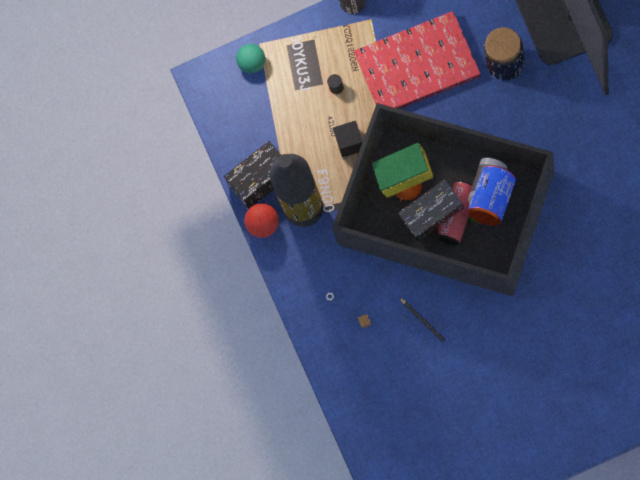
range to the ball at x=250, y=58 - 5.2 m.
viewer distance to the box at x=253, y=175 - 5.1 m.
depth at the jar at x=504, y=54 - 5.1 m.
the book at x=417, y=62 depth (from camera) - 5.2 m.
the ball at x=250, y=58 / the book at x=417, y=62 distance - 0.4 m.
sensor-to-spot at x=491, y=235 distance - 5.1 m.
